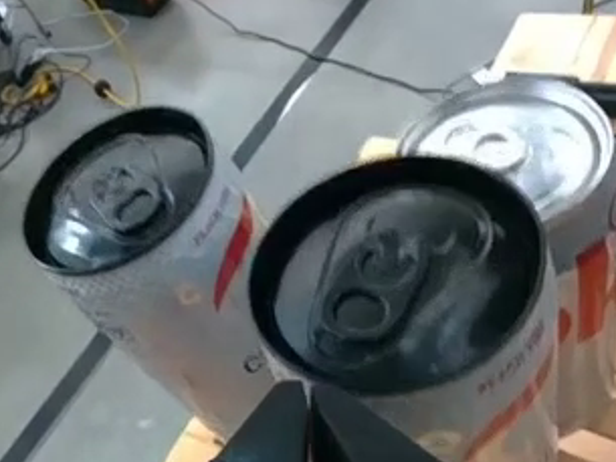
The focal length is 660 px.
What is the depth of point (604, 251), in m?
0.160
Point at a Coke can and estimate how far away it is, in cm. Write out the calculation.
Pixel: (400, 287)
Edges: (279, 214), (554, 368)
Size in pixels = sqrt((554 - 279)^2 + (368 - 214)^2) = 315 px
Physical size ≈ 6.0 cm
Depth = focal length * physical size / size in pixels = 660 * 6.0 / 315 = 12.6 cm
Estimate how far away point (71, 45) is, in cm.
282.2
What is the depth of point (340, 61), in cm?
209.5
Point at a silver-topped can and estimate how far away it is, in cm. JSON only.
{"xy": [522, 126], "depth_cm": 16.8}
